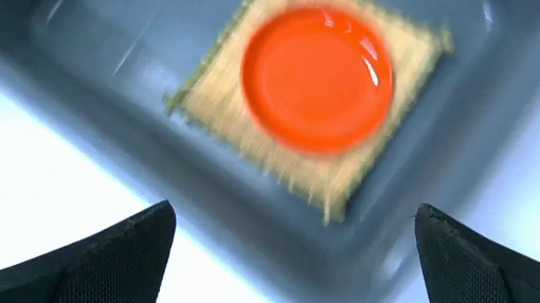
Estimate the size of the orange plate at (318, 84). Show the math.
Physical span ≈ 15.3 cm
Opposite edges: (241, 80), (393, 80)
Span in the image = 393 - 241 = 152 px
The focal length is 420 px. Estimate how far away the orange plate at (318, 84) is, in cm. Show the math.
Depth = focal length · physical span / span in the image = 420 · 15.3 / 152 = 42.3 cm
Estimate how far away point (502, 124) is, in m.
0.289
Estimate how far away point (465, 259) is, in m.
0.101
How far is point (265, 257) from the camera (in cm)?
29.9
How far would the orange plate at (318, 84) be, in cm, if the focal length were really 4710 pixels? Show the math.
Depth = focal length · physical span / span in the image = 4710 · 15.3 / 152 = 474.1 cm
